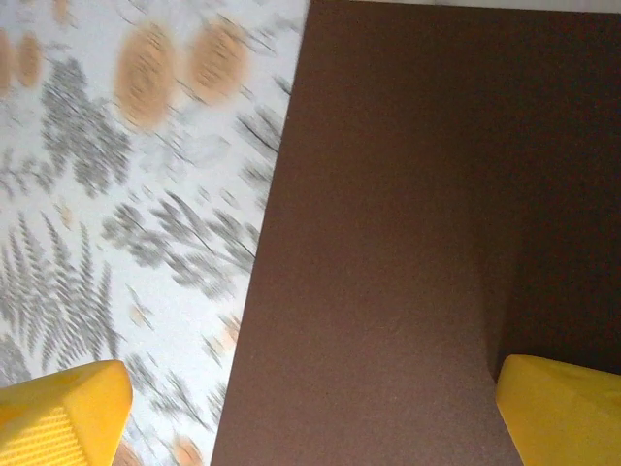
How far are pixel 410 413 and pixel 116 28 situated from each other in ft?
0.621

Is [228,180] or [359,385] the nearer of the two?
[359,385]

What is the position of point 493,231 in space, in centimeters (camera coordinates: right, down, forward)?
(4.4, 0.0, 9.2)

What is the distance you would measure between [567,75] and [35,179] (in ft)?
0.836

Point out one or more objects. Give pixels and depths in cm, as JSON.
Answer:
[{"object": "flowered table cover", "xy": [126, 194], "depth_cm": 17.0}]

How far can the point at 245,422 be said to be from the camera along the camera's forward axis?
0.468 feet

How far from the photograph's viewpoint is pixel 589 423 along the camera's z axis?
0.067m

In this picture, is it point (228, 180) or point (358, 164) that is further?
point (228, 180)

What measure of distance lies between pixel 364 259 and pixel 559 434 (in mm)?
59

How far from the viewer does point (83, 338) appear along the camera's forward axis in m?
0.202

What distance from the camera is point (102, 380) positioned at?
82mm

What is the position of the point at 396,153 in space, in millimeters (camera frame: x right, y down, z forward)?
(23, -21, 103)

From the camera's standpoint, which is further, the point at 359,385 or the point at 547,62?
the point at 359,385

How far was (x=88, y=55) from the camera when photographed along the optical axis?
0.177 metres

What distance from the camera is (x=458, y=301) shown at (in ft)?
0.320

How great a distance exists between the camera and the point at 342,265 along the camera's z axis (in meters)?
0.115

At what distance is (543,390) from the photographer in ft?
0.258
